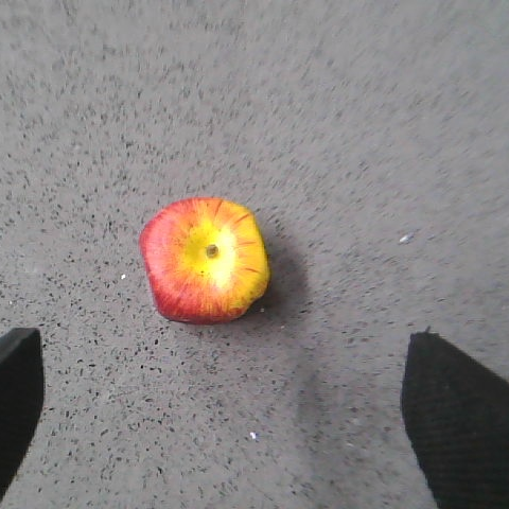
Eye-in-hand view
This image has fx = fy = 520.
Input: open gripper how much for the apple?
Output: The apple: about 2.3 inches.
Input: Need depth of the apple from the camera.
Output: It's 10.1 inches away.
